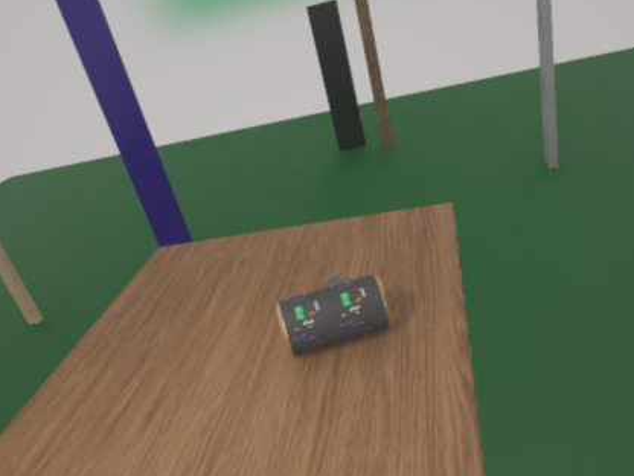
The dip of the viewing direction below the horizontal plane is 25°.
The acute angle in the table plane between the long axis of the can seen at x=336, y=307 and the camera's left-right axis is 9°.
